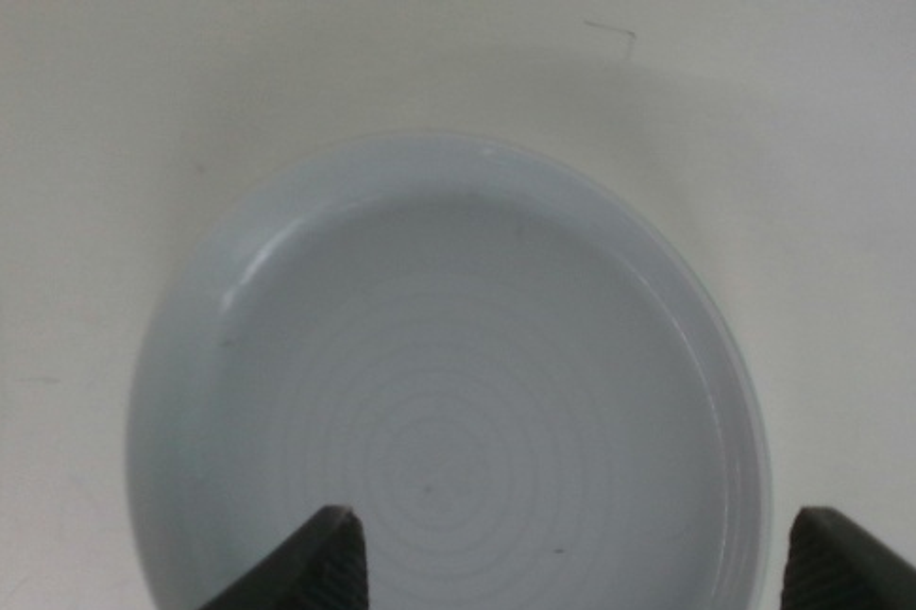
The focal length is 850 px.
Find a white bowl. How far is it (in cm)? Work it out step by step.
Pixel: (442, 357)
Edge pixels: (133, 406), (754, 406)
Apparent span = 754 - 133 = 621 px
Actual span: about 16.7 cm
Distance from the camera = focal length * actual span / apparent span = 850 * 16.7 / 621 = 22.9 cm
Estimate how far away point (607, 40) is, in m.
0.224
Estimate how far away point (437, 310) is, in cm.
24.0
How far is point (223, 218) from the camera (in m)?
0.237
